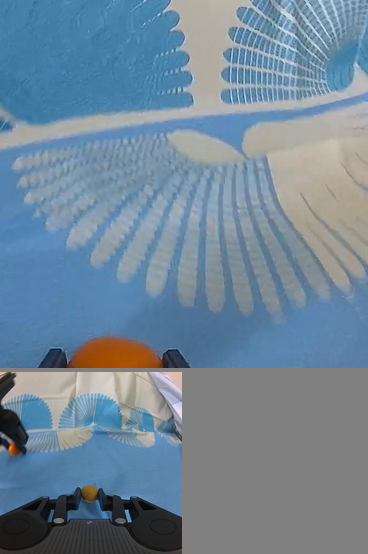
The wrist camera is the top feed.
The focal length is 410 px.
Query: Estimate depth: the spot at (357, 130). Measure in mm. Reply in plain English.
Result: The spot at (357, 130) sits 282 millimetres from the camera.
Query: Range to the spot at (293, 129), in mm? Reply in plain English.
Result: The spot at (293, 129) lies at roughly 277 millimetres from the camera.
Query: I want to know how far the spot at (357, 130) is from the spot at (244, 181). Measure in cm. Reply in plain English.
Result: From the spot at (357, 130) to the spot at (244, 181) it is 10.7 centimetres.
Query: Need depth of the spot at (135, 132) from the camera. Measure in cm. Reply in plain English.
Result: The spot at (135, 132) appears at a camera distance of 26.5 centimetres.
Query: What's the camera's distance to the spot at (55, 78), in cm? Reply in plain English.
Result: Along the camera's viewing axis, the spot at (55, 78) is 24.1 centimetres out.
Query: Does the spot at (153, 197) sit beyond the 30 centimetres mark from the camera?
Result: Nope.
